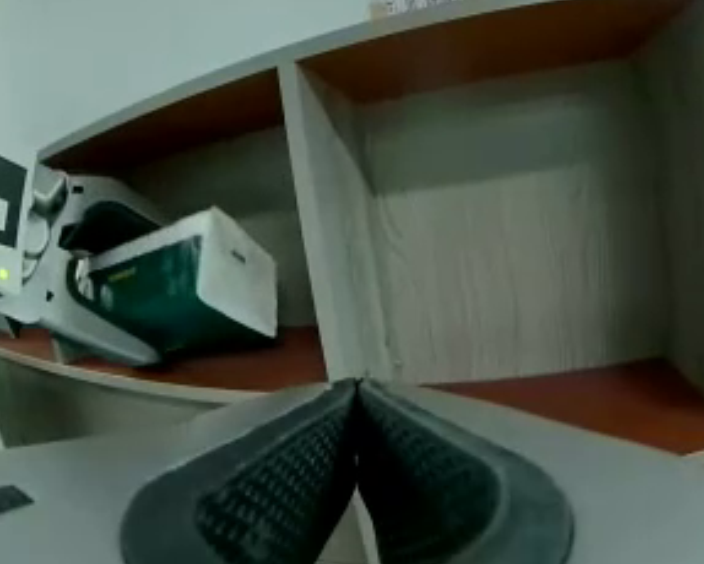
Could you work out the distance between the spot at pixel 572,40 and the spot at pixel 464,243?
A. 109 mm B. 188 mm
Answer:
B. 188 mm
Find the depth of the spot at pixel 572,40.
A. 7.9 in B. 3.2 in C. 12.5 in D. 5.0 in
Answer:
A. 7.9 in
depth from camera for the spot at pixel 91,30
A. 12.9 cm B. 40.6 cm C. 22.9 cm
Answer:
B. 40.6 cm
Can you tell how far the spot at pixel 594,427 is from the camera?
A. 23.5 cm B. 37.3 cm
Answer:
A. 23.5 cm
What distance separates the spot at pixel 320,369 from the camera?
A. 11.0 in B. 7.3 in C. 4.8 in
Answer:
A. 11.0 in
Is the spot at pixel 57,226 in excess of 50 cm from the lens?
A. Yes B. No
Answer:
B. No
